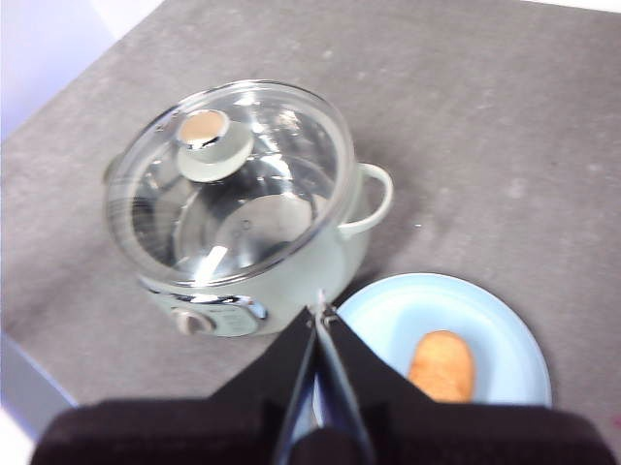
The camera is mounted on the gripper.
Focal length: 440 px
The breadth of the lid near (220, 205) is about 23 centimeters.
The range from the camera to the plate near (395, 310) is 44 centimeters.
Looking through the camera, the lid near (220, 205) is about 52 centimeters away.
